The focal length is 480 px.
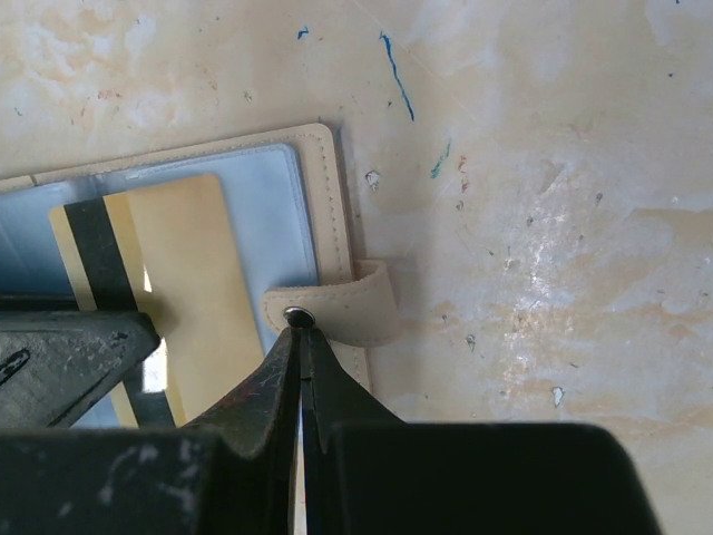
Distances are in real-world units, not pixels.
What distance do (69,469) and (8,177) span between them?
0.17 meters

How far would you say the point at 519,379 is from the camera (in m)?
0.15

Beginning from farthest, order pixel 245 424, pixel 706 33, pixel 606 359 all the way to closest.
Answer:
pixel 606 359, pixel 706 33, pixel 245 424

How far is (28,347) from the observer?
13.0cm

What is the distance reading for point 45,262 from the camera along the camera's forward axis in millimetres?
152

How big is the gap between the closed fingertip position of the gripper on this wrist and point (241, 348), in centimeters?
2.2

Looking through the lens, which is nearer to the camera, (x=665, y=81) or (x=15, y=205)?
(x=665, y=81)

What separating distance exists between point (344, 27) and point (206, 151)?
53mm

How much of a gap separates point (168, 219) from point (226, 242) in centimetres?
1.9

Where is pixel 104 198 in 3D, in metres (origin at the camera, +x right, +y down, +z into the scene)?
(-0.077, -0.021, 0.141)

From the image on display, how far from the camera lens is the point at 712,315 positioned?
0.14m

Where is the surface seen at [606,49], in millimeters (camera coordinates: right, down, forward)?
(62, -54, 125)

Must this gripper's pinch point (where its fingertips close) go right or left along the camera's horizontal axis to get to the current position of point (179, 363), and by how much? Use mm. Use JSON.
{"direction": "left", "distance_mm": 42}

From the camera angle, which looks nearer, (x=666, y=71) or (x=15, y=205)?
(x=666, y=71)

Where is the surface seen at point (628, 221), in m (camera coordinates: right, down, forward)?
(0.072, -0.012, 0.134)

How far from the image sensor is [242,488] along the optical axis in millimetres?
43

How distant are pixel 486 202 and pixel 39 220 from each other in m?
0.14

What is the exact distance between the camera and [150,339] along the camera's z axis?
139mm

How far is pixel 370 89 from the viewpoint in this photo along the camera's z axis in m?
0.14

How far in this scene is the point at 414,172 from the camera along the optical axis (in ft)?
0.45

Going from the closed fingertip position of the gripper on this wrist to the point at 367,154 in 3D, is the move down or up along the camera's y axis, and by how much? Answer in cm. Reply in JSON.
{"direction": "up", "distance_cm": 5.4}

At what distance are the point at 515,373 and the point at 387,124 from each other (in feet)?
0.27

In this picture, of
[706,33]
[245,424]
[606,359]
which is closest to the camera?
[245,424]

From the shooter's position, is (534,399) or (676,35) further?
(534,399)

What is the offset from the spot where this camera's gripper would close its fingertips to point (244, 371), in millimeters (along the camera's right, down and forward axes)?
(-20, 13, 7)

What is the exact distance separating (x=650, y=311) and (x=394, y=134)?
0.282 feet

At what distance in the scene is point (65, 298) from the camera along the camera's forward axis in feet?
0.49
